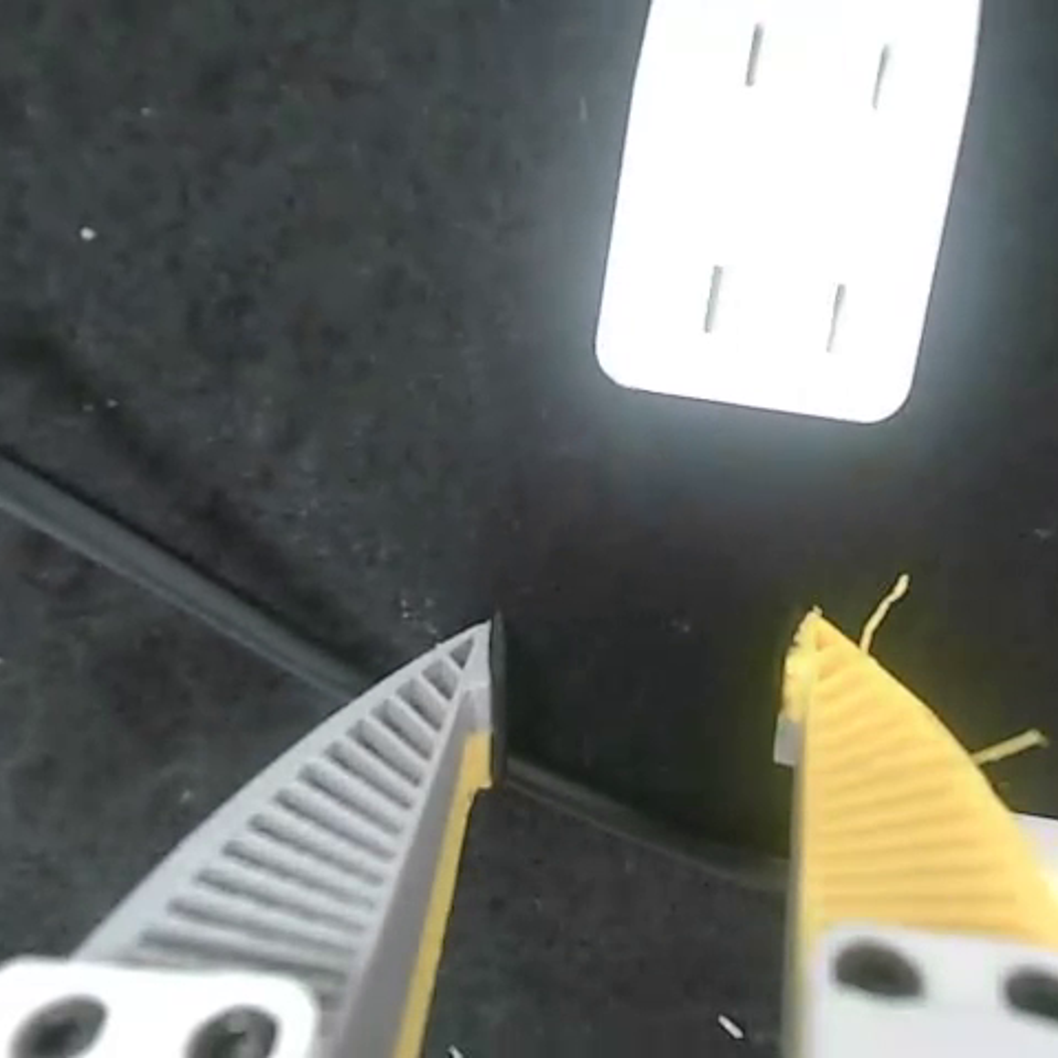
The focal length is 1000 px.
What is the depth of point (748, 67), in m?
0.092
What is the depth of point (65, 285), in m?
0.108
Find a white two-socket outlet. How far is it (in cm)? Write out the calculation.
Location: (794, 133)
Opposite edges: (623, 168), (944, 215)
Apparent span = sqrt((944 - 623)^2 + (215 - 168)^2) = 324 px
True span: about 3.1 cm
Depth = focal length * true span / apparent span = 1000 * 3.1 / 324 = 9.6 cm
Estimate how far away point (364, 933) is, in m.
0.081
